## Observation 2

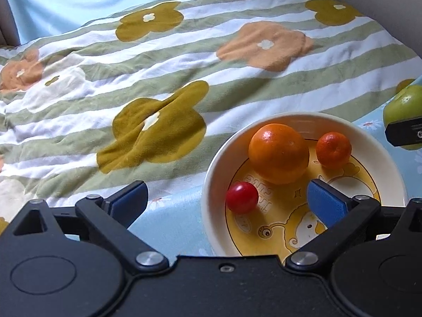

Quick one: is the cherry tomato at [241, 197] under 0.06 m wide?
Yep

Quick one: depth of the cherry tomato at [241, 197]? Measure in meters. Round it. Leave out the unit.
0.23

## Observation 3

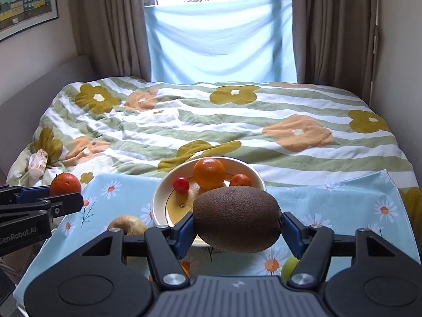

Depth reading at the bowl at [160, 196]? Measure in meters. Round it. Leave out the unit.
0.38

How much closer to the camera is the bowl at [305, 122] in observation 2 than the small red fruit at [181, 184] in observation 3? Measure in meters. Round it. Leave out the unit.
0.11

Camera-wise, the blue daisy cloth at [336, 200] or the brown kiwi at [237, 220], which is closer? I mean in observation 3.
brown kiwi

